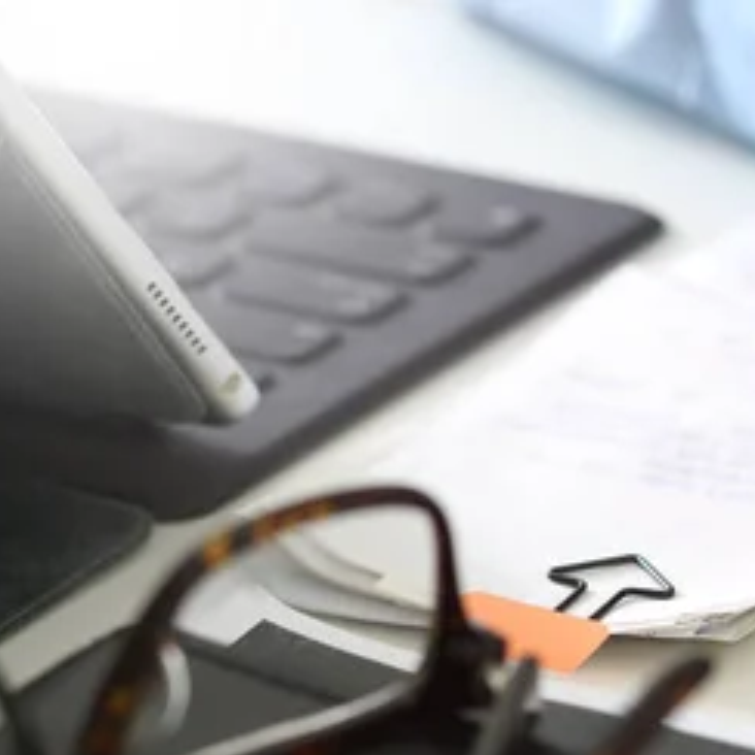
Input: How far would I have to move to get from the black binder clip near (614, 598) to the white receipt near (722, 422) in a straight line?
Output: Roughly 6.2 centimeters
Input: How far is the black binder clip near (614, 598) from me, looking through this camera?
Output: Roughly 58.2 centimeters
